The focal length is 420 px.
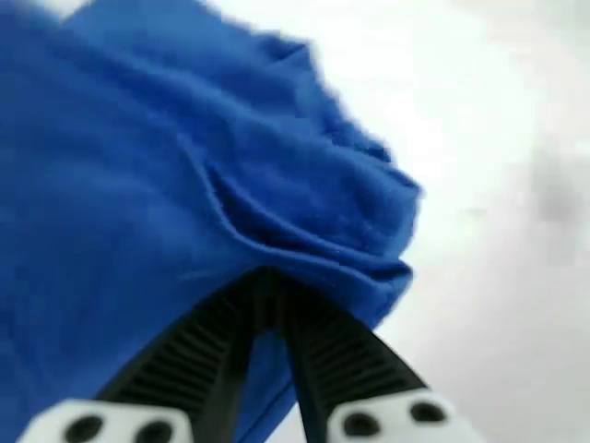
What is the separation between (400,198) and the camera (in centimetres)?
12.5

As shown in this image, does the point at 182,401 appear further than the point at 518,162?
No

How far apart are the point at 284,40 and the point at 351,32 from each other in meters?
0.02

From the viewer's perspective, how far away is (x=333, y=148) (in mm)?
119

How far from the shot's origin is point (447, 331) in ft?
0.53

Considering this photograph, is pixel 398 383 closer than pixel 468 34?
Yes

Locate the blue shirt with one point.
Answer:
(138, 157)

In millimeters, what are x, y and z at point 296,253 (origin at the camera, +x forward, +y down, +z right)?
(126, 9, 1)

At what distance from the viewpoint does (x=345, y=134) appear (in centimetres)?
12.1

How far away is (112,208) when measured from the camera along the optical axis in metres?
0.12

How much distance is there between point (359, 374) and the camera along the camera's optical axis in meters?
0.09

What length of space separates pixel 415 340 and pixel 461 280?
31 mm

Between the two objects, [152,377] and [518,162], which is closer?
[152,377]

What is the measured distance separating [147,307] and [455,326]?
11.3cm

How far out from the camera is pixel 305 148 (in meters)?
0.12

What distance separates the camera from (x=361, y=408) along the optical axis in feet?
0.25

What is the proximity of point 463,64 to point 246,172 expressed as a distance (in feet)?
0.23

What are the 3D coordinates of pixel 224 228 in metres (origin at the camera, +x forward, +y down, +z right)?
(0.123, 0.002, -0.021)
